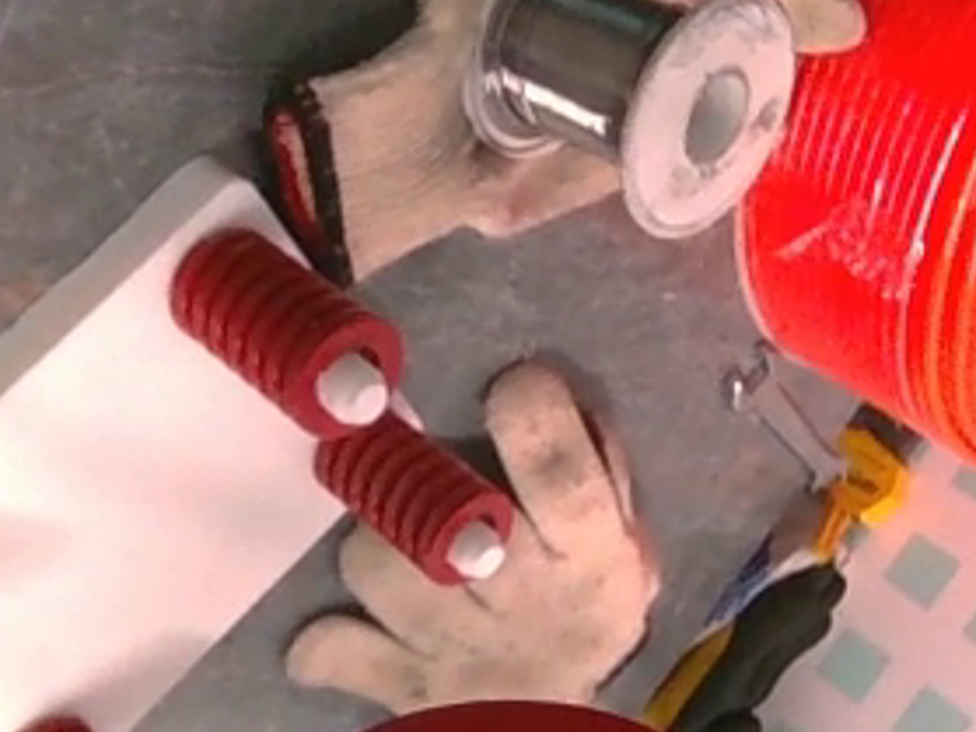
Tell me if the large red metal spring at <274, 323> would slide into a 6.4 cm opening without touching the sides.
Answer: Yes
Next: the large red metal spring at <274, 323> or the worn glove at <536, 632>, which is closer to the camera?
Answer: large red metal spring
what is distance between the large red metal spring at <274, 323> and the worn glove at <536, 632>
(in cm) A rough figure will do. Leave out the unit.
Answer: 20
